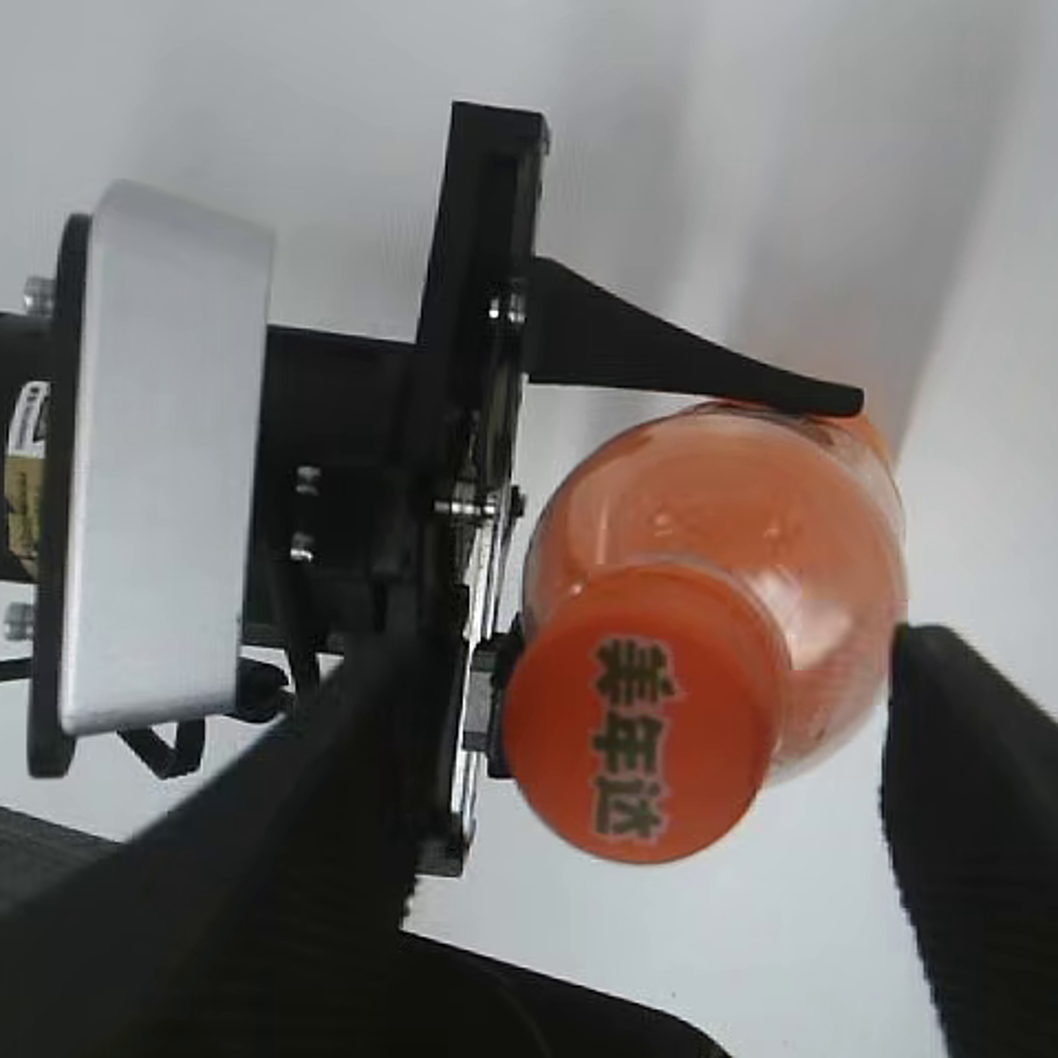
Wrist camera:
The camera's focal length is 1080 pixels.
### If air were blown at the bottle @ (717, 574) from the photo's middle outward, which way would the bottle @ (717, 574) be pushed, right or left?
Right

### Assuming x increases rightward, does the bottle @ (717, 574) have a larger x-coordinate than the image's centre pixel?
Yes

